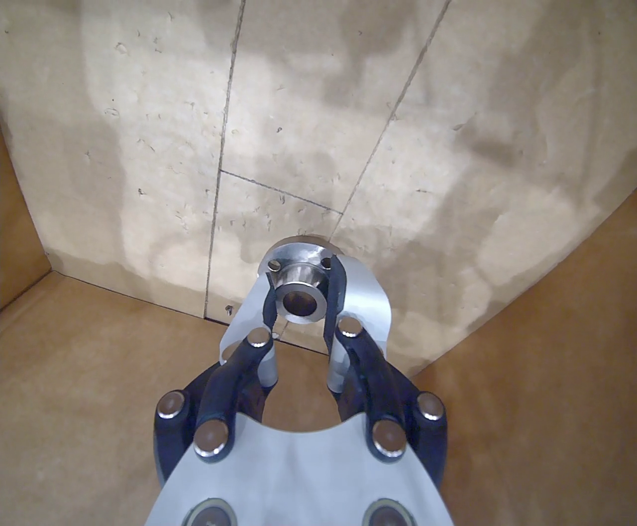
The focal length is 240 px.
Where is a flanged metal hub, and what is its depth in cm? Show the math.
Position in the image: (297, 263)
Edge pixels: (284, 317), (307, 236)
Size in the image = √((307 − 284)² + (317 − 236)²) = 84 px
Real size ≈ 4.5 cm
Depth = focal length × real size / size in the image = 240 × 4.5 / 84 = 12.9 cm
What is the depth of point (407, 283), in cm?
14.0
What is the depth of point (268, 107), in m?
0.094
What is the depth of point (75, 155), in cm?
11.6
